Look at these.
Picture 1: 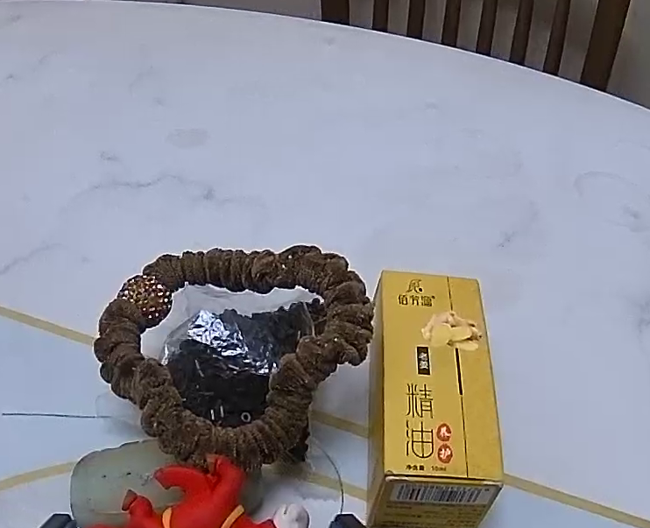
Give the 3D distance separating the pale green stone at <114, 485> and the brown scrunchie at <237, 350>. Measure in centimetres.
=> 4.8 cm
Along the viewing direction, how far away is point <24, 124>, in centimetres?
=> 32.3 cm
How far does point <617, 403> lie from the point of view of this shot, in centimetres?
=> 20.5 cm
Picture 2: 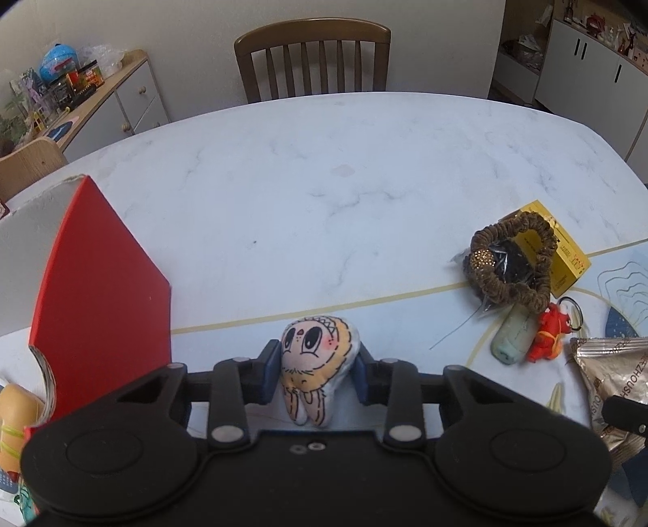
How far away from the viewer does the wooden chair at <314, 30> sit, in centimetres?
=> 64.2 cm
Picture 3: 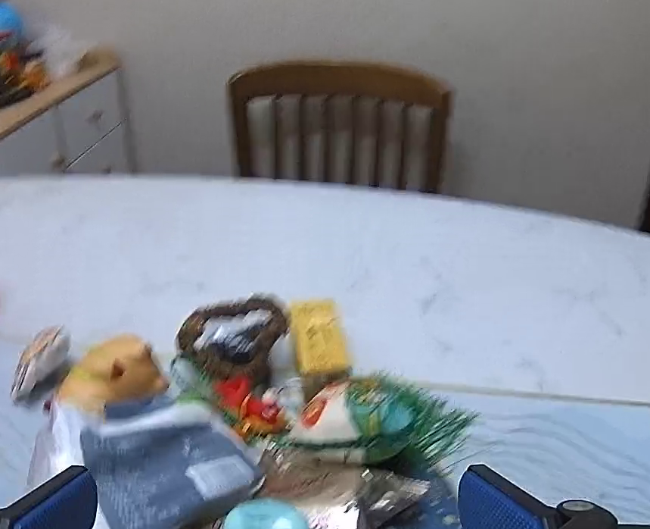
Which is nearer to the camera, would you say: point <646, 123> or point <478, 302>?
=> point <478, 302>
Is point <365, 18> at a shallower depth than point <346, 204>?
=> no
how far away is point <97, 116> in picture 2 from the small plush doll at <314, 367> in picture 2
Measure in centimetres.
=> 67.5 cm
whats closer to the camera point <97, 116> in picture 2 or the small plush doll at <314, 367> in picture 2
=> the small plush doll at <314, 367> in picture 2
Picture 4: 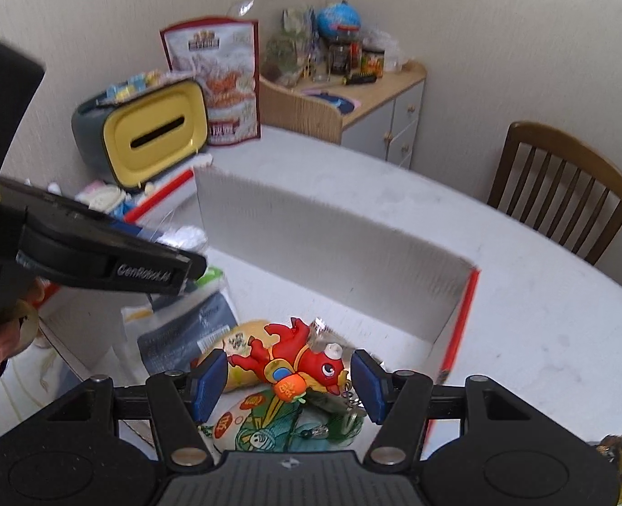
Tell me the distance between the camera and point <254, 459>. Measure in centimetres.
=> 5.3 cm
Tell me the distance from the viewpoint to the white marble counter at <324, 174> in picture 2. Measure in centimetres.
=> 25.5 cm
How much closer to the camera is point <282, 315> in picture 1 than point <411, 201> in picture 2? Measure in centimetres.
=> 4.9 cm
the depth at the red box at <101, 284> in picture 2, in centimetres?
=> 11.5 cm
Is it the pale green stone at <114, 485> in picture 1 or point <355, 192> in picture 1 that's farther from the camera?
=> point <355, 192> in picture 1
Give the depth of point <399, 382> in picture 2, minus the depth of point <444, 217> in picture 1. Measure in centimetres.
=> -18.4 cm
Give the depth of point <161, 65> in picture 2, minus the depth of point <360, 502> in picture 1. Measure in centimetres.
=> 52.9 cm
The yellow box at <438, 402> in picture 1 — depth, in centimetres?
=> 16.2 cm
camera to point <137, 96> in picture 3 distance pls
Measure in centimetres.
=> 125.0 cm
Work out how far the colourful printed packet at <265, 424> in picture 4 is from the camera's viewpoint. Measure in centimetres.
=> 20.1 cm
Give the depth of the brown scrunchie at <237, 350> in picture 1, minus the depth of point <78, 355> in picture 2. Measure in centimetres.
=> 8.7 cm
